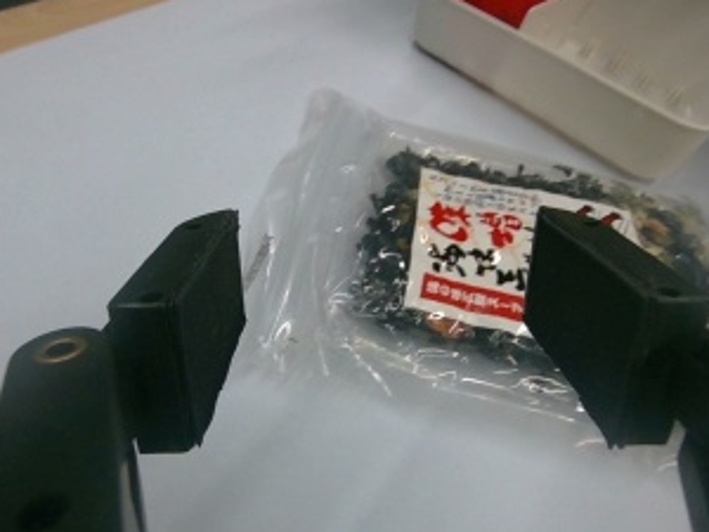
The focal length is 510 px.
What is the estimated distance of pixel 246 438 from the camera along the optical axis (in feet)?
0.642

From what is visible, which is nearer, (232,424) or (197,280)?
(197,280)

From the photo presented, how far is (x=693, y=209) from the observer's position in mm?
330

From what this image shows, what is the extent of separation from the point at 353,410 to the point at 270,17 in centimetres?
31.3

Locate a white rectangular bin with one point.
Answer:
(620,76)

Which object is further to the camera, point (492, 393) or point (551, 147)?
point (551, 147)

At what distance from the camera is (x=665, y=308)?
0.243ft

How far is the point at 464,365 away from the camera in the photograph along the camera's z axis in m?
0.221

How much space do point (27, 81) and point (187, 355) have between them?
0.974 feet

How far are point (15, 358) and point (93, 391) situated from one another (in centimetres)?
1.6

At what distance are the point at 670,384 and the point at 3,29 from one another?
0.422 meters

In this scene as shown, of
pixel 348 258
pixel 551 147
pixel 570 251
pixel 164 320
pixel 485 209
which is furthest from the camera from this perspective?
pixel 551 147

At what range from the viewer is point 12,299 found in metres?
0.211

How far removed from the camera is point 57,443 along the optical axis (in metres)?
0.056

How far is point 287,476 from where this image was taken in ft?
0.624

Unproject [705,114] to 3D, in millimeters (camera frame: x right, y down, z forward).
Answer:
(255, -110, 371)

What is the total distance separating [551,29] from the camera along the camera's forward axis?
0.390 m

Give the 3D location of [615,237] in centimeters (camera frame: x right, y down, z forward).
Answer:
(4.7, -0.5, 9.3)
